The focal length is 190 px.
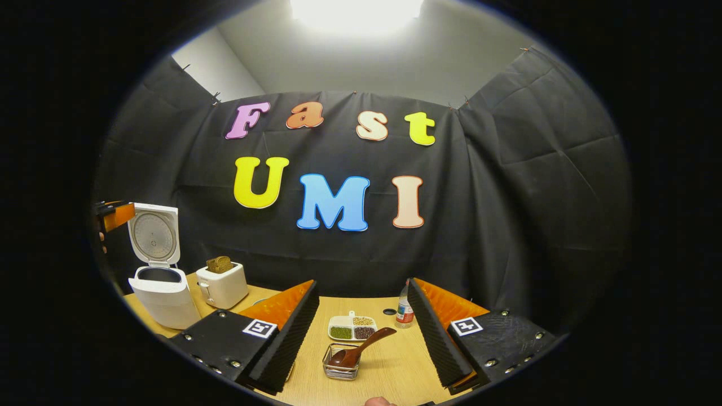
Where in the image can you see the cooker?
(164, 299)

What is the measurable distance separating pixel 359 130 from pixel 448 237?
0.832 metres

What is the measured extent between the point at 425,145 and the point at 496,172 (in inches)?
17.92

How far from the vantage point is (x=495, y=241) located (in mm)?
686

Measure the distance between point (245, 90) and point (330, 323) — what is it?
2771mm

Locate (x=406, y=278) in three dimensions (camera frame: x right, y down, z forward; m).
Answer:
(0.233, 0.437, 0.872)

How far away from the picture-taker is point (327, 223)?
2.911 ft

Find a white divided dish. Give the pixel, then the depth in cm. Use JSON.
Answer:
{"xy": [352, 327], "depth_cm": 46.2}

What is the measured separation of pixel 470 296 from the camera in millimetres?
736

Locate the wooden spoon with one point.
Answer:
(361, 349)

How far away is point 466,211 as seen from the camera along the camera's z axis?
87.9 cm

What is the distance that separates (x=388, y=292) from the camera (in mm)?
855

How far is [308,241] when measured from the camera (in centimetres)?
86.8

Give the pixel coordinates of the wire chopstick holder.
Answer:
(340, 366)

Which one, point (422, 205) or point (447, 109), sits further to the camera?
point (447, 109)

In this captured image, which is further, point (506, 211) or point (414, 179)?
point (414, 179)

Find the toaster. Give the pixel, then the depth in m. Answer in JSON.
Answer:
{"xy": [223, 285], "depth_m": 0.432}

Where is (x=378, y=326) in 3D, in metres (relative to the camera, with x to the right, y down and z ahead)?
(0.052, 0.464, 0.485)

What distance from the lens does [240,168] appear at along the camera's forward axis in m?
0.838

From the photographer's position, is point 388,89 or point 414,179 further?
point 388,89

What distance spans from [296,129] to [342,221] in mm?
660

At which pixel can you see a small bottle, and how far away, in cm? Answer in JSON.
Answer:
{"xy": [404, 310], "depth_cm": 47.0}

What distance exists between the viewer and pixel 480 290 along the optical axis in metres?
0.665
